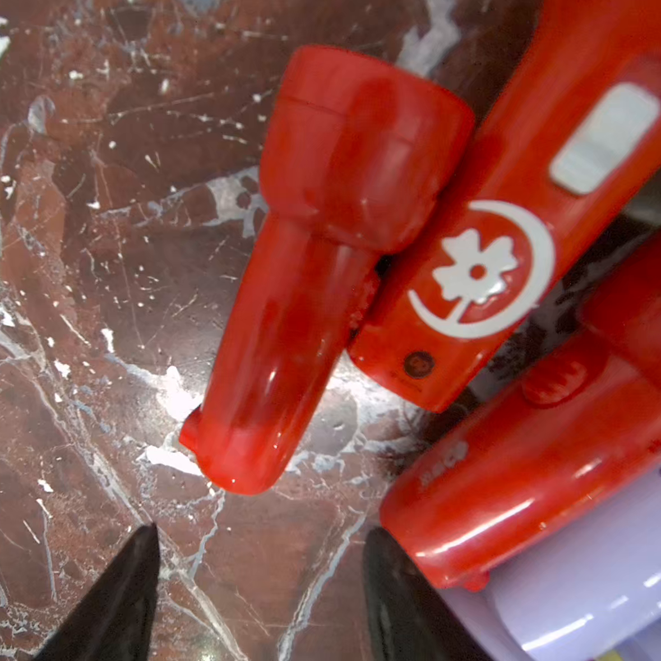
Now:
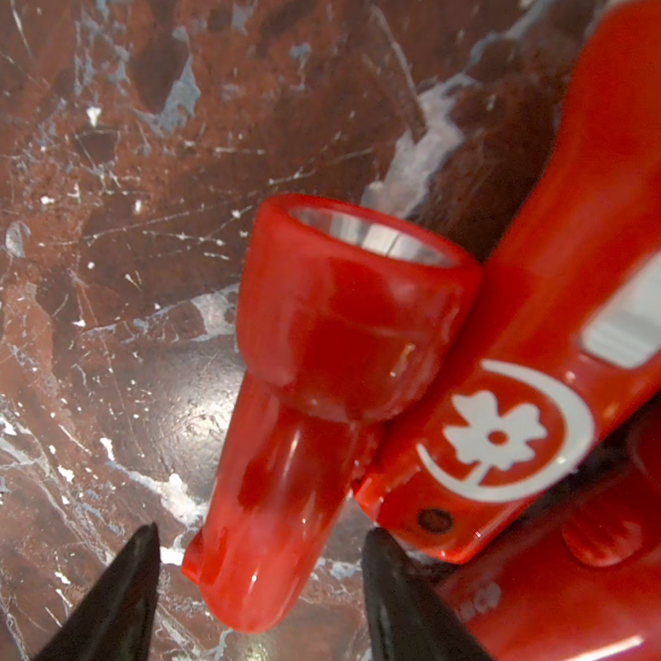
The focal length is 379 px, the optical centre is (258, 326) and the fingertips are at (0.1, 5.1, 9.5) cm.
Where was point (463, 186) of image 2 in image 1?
[457, 81]
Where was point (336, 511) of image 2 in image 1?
[336, 355]
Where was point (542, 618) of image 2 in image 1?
[500, 459]
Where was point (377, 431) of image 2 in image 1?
[375, 280]
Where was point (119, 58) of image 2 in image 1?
out of view
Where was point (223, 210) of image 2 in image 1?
[245, 93]
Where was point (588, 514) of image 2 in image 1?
[544, 366]
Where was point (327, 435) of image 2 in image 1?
[339, 259]
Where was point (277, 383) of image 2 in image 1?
[297, 208]
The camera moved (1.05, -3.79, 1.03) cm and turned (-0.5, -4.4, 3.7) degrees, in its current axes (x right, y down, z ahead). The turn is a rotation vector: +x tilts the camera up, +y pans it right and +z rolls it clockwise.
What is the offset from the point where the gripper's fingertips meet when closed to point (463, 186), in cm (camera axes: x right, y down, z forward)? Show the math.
In image 1: (457, 81)
Lens distortion: small
Corrected for the turn = (457, 81) rotated by (0.5, 4.4, -3.7) degrees = (480, 52)
Shift in y = 52 - 186 = -134 px
Pixels from centre = 52 - 326 = -274 px
Depth = (focal length · move down - pixels from centre · move ahead) / shift = (379 · (-3.79) - (-274) · 1.03) / (-134) = (-1436.41 - (-282.22)) / (-134) = -1154.19 / (-134) = 8.6 cm
Right of the camera ≈ 4.7 cm
Down from the camera ≈ -3.0 cm
Offset = (right, down, depth) - fingertips = (4.7, -3.0, 8.6) - (0.1, 5.1, 9.5) = (4.6, -8.1, -0.9) cm
Between the fingers? no
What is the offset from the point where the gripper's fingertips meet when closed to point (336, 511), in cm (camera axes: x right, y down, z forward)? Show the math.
In image 1: (336, 355)
Lens distortion: small
Corrected for the turn = (336, 355) rotated by (0.5, 4.4, -3.7) degrees = (368, 346)
Shift in y = 346 - 511 = -165 px
Pixels from centre = 346 - 326 = 20 px
Depth = (focal length · move down - pixels from centre · move ahead) / shift = (379 · (-3.79) - 20 · 1.03) / (-165) = (-1436.41 - 20.6) / (-165) = -1457.01 / (-165) = 8.8 cm
Right of the camera ≈ 1.8 cm
Down from the camera ≈ 4.0 cm
Offset = (right, down, depth) - fingertips = (1.8, 4.0, 8.8) - (0.1, 5.1, 9.5) = (1.7, -1.1, -0.7) cm
Between the fingers? maybe
